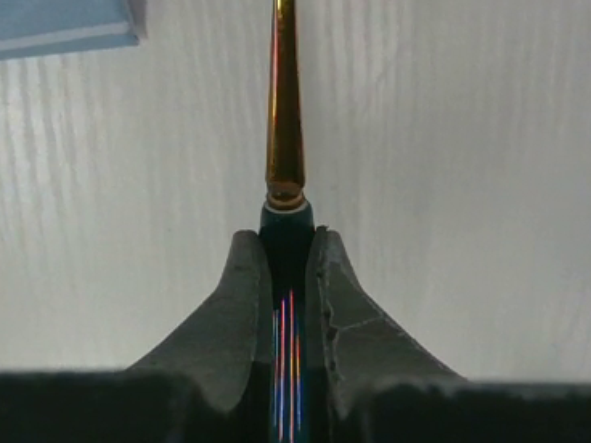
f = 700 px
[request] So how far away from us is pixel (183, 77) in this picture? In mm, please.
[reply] About 170 mm
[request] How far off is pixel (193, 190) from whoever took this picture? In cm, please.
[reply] About 18.4 cm
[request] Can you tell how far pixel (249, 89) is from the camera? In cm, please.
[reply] About 17.2 cm
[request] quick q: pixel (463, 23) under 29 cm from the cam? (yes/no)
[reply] Yes
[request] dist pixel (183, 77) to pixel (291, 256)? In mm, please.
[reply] About 66 mm
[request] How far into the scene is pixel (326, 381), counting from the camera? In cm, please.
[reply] About 7.3 cm
